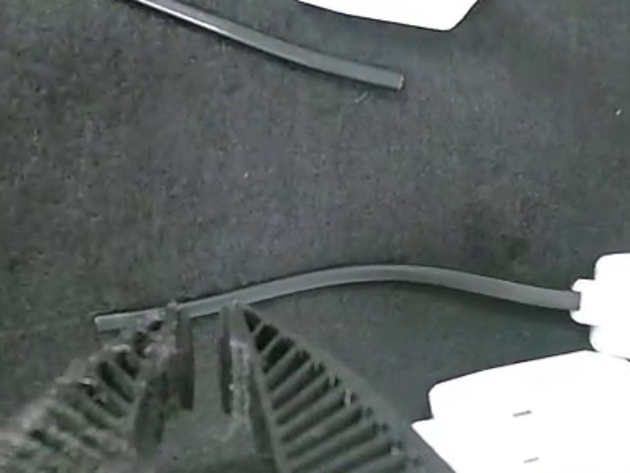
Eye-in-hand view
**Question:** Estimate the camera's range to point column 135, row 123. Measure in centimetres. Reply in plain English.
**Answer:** I'd estimate 19.7 centimetres.

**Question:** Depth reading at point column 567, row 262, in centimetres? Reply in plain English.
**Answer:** Around 20.5 centimetres.

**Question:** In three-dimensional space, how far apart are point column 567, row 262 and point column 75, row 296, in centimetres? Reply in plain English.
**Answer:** About 13.5 centimetres apart.

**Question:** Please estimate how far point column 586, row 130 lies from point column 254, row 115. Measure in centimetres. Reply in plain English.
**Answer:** Roughly 9.2 centimetres.

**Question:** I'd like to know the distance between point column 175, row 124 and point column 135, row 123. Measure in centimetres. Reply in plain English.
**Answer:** That's roughly 1.1 centimetres.

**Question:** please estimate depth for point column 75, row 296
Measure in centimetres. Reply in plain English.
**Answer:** Point column 75, row 296 sits about 19.2 centimetres away.

